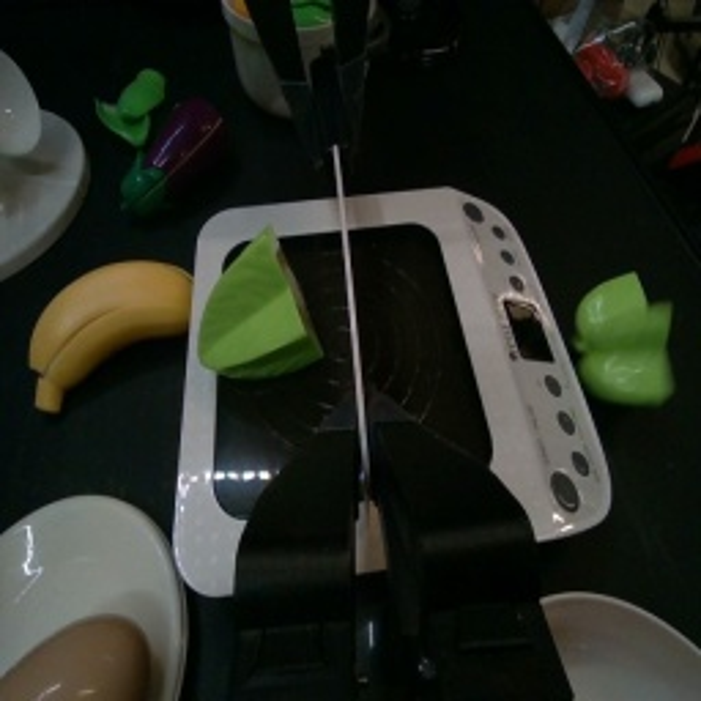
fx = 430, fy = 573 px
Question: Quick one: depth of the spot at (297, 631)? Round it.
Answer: 7 cm.

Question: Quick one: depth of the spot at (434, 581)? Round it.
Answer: 7 cm.

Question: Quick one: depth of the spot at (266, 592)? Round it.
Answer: 7 cm.

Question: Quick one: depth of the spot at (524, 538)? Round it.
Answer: 7 cm.

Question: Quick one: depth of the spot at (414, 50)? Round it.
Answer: 39 cm.

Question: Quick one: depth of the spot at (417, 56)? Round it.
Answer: 39 cm.

